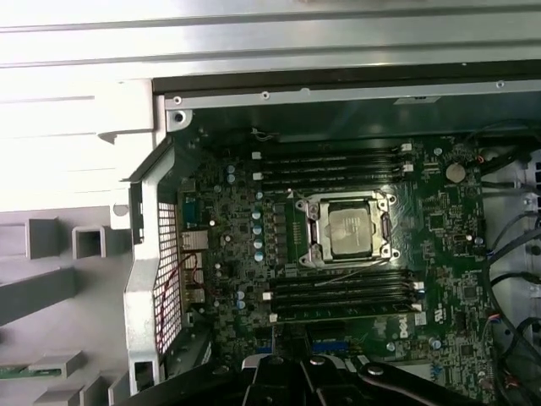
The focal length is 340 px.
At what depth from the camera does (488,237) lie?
13.90 inches

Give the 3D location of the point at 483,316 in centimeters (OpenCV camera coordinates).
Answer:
(22.0, 11.3, 34.0)

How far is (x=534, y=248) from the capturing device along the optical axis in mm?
352

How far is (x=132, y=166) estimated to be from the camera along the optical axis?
0.19 m

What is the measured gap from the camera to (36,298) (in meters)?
0.29

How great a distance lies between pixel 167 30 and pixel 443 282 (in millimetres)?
394

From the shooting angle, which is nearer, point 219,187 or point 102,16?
point 219,187

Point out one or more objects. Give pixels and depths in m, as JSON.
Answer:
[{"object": "cpu", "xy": [351, 231], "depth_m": 0.330}]

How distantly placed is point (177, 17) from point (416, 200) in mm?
320

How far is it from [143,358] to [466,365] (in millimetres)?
321

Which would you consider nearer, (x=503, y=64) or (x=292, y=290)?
(x=503, y=64)

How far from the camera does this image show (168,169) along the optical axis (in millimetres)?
203

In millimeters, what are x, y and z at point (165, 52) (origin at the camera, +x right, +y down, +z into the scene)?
(-112, -167, 361)

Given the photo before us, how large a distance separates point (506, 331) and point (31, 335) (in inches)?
19.46

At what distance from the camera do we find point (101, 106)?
0.615 feet

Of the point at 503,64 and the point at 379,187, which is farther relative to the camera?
the point at 379,187

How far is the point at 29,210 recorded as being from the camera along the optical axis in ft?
1.16

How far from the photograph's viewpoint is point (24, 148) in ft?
1.16
